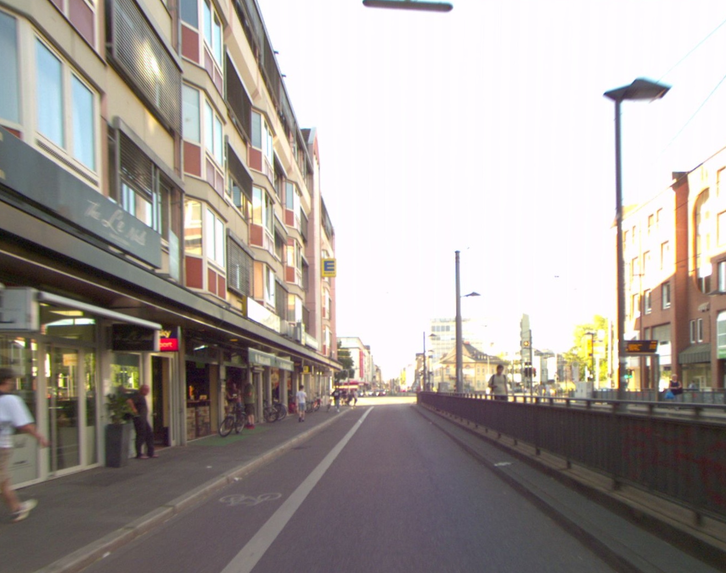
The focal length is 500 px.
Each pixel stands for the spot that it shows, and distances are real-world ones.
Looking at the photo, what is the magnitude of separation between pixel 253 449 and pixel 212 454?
1.22 metres

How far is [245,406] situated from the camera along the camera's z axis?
58.6ft

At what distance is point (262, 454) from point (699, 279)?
38544 millimetres

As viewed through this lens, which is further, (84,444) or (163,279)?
(163,279)

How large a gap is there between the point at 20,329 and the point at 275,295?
16160mm

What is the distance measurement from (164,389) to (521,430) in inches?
343

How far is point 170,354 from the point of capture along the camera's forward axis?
11.1m

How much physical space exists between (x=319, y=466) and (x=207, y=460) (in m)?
2.58

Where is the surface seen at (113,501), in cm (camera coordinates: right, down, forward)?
(-367, 314, 704)

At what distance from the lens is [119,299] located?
8.57 meters

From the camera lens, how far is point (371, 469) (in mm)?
9699

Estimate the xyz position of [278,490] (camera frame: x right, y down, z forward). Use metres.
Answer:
(-1.44, 3.42, 7.99)

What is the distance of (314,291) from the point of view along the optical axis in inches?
1321

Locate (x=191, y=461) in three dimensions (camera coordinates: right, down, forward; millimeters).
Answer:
(-3793, 3862, 10696)

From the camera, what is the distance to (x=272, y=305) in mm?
21850

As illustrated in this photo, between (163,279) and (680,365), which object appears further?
(680,365)

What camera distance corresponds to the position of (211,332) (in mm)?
12709

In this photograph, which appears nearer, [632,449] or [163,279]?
[632,449]

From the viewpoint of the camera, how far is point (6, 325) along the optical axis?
6.22 meters

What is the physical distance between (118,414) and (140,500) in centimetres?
321

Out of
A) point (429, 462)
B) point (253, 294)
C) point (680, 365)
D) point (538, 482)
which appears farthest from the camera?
point (680, 365)

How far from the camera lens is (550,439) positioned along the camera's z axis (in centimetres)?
687

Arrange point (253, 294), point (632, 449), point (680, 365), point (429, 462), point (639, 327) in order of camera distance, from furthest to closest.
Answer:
point (639, 327), point (680, 365), point (253, 294), point (429, 462), point (632, 449)
